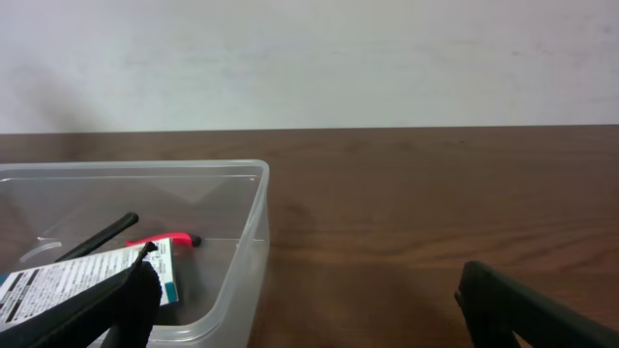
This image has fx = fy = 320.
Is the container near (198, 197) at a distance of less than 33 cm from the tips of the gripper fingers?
yes
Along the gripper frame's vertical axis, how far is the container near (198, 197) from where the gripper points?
down: 9.2 cm
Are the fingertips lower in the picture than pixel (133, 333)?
no
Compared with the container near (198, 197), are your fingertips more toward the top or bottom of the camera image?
bottom
